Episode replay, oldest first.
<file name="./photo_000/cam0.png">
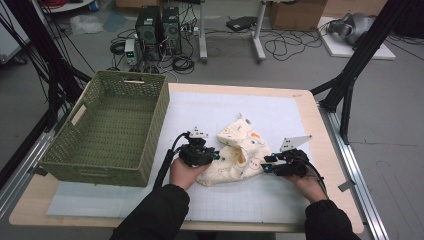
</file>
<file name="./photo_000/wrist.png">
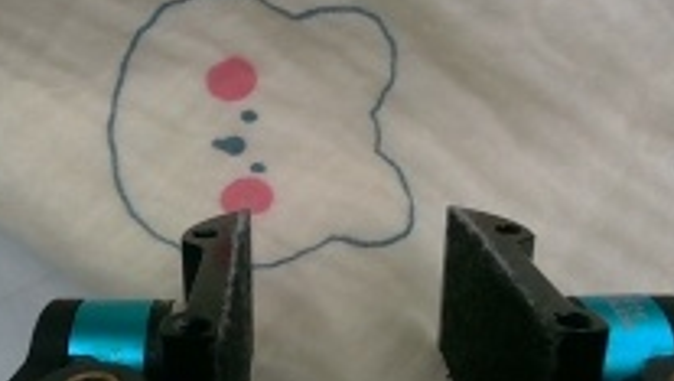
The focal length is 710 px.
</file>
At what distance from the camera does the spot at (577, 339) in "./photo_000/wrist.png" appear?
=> about 0.071 metres
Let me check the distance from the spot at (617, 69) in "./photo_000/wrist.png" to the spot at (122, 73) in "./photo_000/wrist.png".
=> about 0.101 metres
